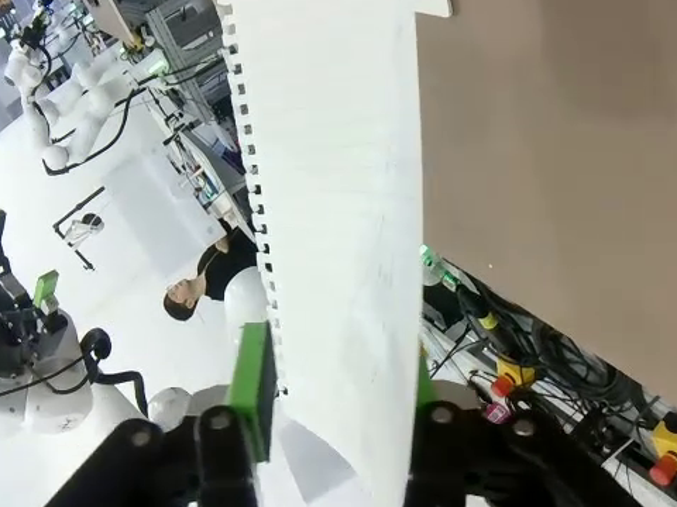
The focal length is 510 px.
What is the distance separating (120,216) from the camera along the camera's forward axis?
2.79m

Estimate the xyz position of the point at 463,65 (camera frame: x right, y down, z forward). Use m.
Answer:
(0.092, -0.140, 0.357)

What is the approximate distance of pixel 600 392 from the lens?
2.421 feet

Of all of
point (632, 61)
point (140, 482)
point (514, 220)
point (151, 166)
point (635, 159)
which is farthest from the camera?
point (151, 166)

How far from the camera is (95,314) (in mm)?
2704

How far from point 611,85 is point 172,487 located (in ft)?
0.94

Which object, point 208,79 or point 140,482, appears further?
point 208,79

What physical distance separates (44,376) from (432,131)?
47.8 centimetres

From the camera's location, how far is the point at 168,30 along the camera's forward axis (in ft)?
6.78

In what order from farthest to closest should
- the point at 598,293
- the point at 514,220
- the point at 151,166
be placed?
the point at 151,166 → the point at 514,220 → the point at 598,293

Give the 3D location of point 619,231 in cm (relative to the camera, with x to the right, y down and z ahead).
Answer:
(20.0, -1.4, 32.7)

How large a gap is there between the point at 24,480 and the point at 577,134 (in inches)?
123.95

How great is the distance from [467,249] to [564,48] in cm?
31.3

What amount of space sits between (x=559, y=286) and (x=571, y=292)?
0.02 meters

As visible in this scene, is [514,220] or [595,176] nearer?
[595,176]

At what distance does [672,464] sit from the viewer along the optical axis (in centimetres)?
59.5

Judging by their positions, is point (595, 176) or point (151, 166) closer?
point (595, 176)

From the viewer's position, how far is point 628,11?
211mm

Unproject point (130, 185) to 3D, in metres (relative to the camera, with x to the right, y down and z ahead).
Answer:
(-1.218, -0.387, 2.816)

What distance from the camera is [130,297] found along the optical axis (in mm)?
2746

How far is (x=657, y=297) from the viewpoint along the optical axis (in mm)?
331

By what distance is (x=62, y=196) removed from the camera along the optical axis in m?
2.75

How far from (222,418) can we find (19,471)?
10.316 ft
